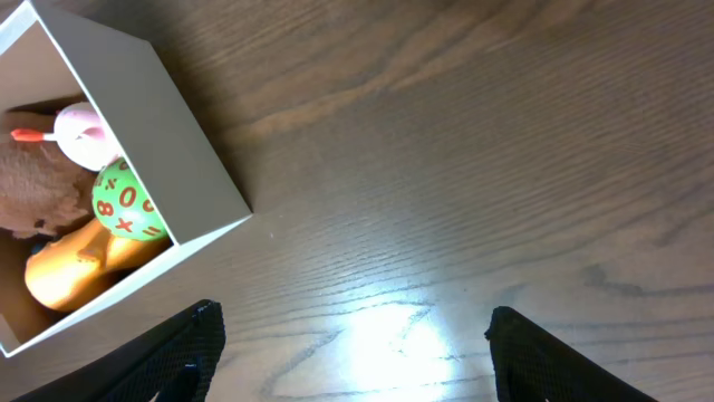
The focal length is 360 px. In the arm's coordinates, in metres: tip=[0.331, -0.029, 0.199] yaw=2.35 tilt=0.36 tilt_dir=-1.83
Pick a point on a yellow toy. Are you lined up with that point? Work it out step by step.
Yellow toy: at (65, 278)
Spot straight below the gripper: (403, 212)
Gap right in the image ≈ -0.267 m
Gap up in the image ≈ -0.055 m
Image right, in the arm's axes = (cos(yaw), sin(yaw)) = (cos(2.35), sin(2.35)) = (-0.703, 0.711)
Image up, in the arm's axes = (-sin(yaw), cos(yaw)) = (-0.711, -0.703)
Move = gap right × image right + gap up × image up = -0.267 × (-0.703, 0.711) + (-0.055) × (-0.711, -0.703) = (0.227, -0.151) m
New position = tip + move = (0.331, -0.029) + (0.227, -0.151) = (0.558, -0.180) m
Length of the move = √(0.227² + (-0.151)²) = 0.273 m
Lined up (within 0.02 m)? 0.273 ≥ 0.02, so no
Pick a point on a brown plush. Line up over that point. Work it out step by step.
Brown plush: at (46, 183)
Spot straight below the gripper: (403, 212)
Gap right in the image ≈ -0.287 m
Gap up in the image ≈ 0.022 m
Image right, in the arm's axes = (cos(yaw), sin(yaw)) = (cos(2.35), sin(2.35)) = (-0.703, 0.711)
Image up, in the arm's axes = (-sin(yaw), cos(yaw)) = (-0.711, -0.703)
Move = gap right × image right + gap up × image up = -0.287 × (-0.703, 0.711) + 0.022 × (-0.711, -0.703) = (0.186, -0.220) m
New position = tip + move = (0.331, -0.029) + (0.186, -0.220) = (0.517, -0.249) m
Length of the move = √(0.186² + (-0.220)²) = 0.288 m
Lined up to begin with (within 0.02 m)? 0.288 ≥ 0.02, so no
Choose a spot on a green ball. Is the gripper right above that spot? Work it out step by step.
Green ball: at (127, 216)
Spot straight below the gripper: (403, 212)
Gap right in the image ≈ -0.182 m
Gap up in the image ≈ 0.003 m
Image right, in the arm's axes = (cos(yaw), sin(yaw)) = (cos(2.35), sin(2.35)) = (-0.703, 0.711)
Image up, in the arm's axes = (-sin(yaw), cos(yaw)) = (-0.711, -0.703)
Move = gap right × image right + gap up × image up = -0.182 × (-0.703, 0.711) + 0.003 × (-0.711, -0.703) = (0.126, -0.132) m
New position = tip + move = (0.331, -0.029) + (0.126, -0.132) = (0.457, -0.161) m
Length of the move = √(0.126² + (-0.132)²) = 0.182 m
Lined up (within 0.02 m)? 0.182 ≥ 0.02, so no
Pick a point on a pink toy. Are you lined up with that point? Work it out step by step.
Pink toy: at (87, 145)
Spot straight below the gripper: (403, 212)
Gap right in the image ≈ -0.249 m
Gap up in the image ≈ 0.053 m
Image right, in the arm's axes = (cos(yaw), sin(yaw)) = (cos(2.35), sin(2.35)) = (-0.703, 0.711)
Image up, in the arm's axes = (-sin(yaw), cos(yaw)) = (-0.711, -0.703)
Move = gap right × image right + gap up × image up = -0.249 × (-0.703, 0.711) + 0.053 × (-0.711, -0.703) = (0.137, -0.214) m
New position = tip + move = (0.331, -0.029) + (0.137, -0.214) = (0.468, -0.243) m
Length of the move = √(0.137² + (-0.214)²) = 0.254 m
Lined up (within 0.02 m)? 0.254 ≥ 0.02, so no
